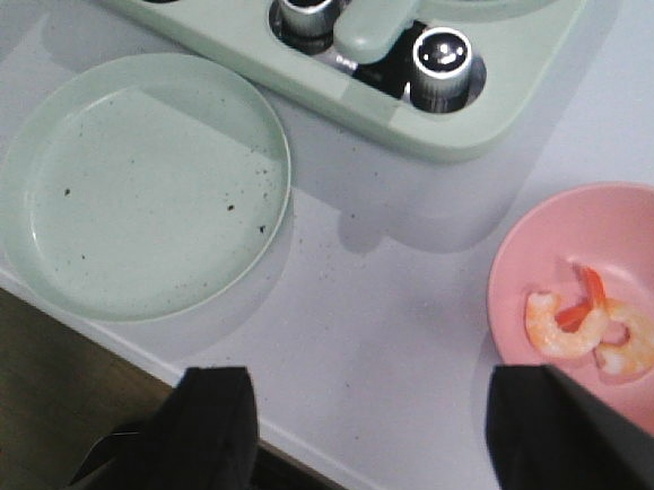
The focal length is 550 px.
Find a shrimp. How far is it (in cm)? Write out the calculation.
Position in the image: (628, 358)
Edges: (621, 375), (638, 310)
Apparent span = √((638 - 621)² + (375 - 310)²) = 67 px
Physical span ≈ 3.8 cm
Depth = focal length × physical span / apparent span = 550 × 3.8 / 67 = 31.2 cm
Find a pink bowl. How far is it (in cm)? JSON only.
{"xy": [653, 245], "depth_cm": 30.3}
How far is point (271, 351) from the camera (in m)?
0.326
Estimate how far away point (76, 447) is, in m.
1.174
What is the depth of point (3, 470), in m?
1.173
